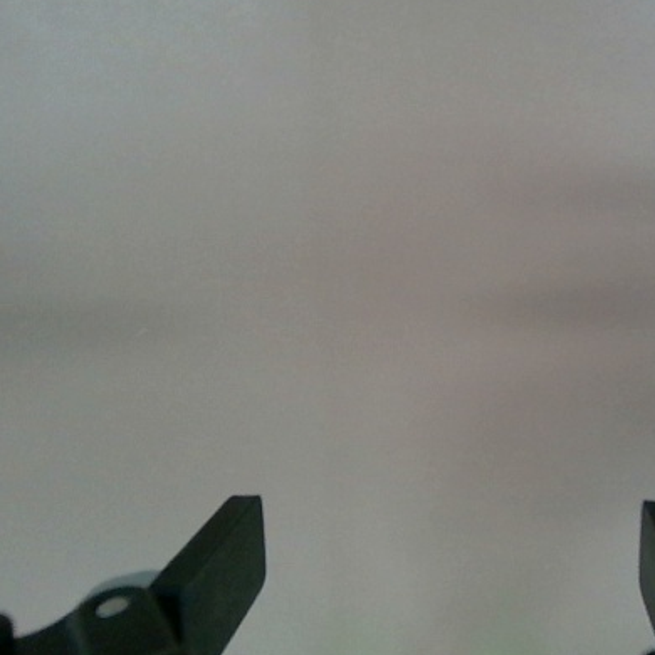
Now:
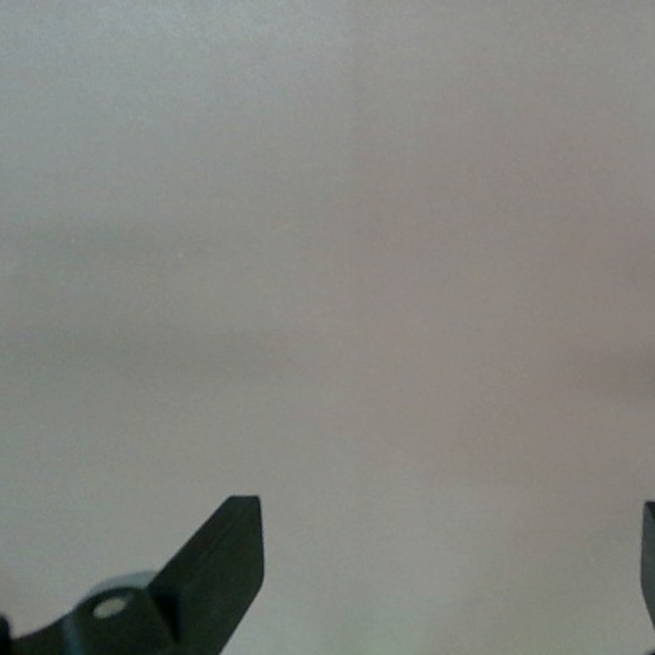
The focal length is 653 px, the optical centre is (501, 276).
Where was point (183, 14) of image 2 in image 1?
[146, 104]
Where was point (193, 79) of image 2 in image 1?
[159, 166]
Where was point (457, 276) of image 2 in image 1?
[426, 334]
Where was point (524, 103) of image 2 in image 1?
[484, 179]
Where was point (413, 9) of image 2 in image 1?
[378, 97]
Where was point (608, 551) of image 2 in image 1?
[567, 558]
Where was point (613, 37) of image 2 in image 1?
[562, 119]
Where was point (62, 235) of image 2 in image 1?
[23, 322]
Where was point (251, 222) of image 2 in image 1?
[223, 298]
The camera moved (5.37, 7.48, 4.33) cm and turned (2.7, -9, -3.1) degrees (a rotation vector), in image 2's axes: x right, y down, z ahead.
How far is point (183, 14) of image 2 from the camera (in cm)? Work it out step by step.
In image 1: (146, 104)
Lens distortion: small
Corrected for the turn = (146, 104) rotated by (-2.7, 9, 3.1) degrees = (280, 132)
Disparity in y = 132 − 14 = 118 px
Pixels from centre = 132 − 276 = -144 px
Depth = (focal length × move down − pixels from centre × move ahead) ÷ disparity = (653 × 7.48 − (-144) × 4.33) ÷ 118 = (4884.44 − (-623.52)) ÷ 118 = 5507.96 ÷ 118 = 46.7 cm
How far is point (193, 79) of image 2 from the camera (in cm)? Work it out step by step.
In image 1: (159, 166)
Lens distortion: small
Corrected for the turn = (159, 166) rotated by (-2.7, 9, 3.1) degrees = (288, 189)
Disparity in y = 189 − 79 = 110 px
Pixels from centre = 189 − 276 = -87 px
Depth = (focal length × move down − pixels from centre × move ahead) ÷ disparity = (653 × 7.48 − (-87) × 4.33) ÷ 110 = (4884.44 − (-376.71)) ÷ 110 = 5261.15 ÷ 110 = 47.8 cm
